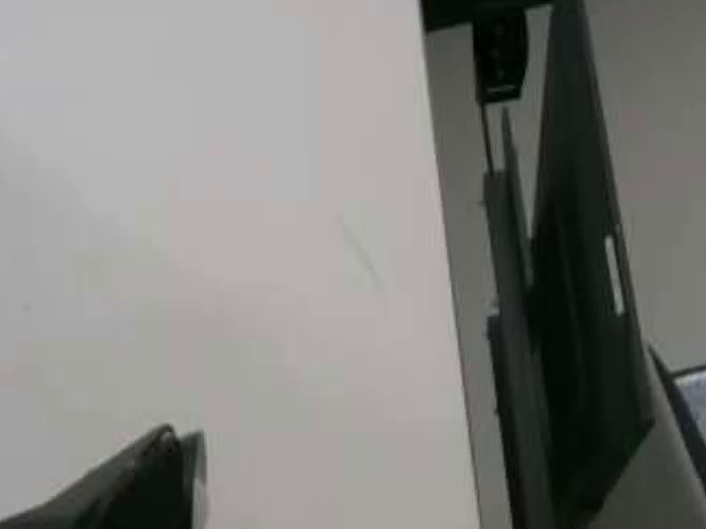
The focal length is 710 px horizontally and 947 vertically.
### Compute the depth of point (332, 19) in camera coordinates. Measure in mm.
around 1083 mm

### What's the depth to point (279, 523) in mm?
around 900 mm

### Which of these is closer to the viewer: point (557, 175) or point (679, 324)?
point (557, 175)

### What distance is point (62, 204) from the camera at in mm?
around 1064 mm

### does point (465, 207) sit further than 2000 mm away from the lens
yes

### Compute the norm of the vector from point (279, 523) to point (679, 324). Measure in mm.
around 2339 mm

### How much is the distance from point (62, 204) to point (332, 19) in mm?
around 441 mm

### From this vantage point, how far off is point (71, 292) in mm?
around 1026 mm

